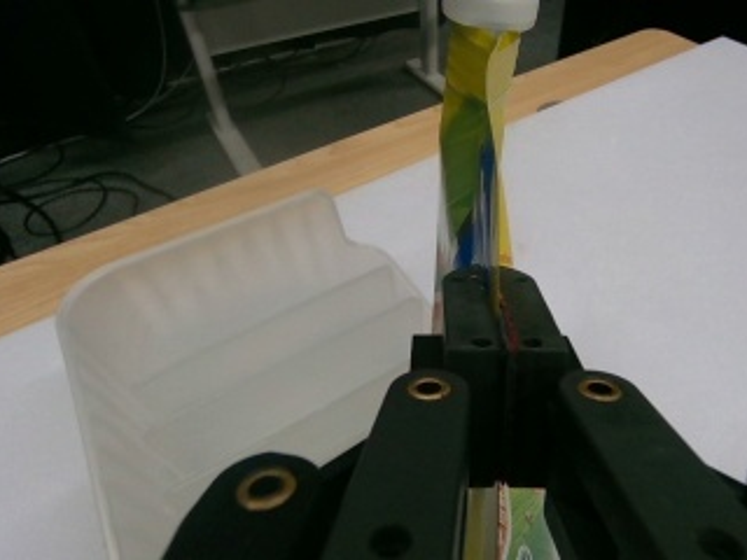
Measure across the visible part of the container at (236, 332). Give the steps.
Actual span ~ 16.5 cm
Edges: (84, 439), (392, 263)
Apparent span = sqrt((392 - 84)**2 + (439 - 263)**2) = 355 px
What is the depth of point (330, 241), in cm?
27.5
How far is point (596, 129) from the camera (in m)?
0.45
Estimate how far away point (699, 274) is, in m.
0.33
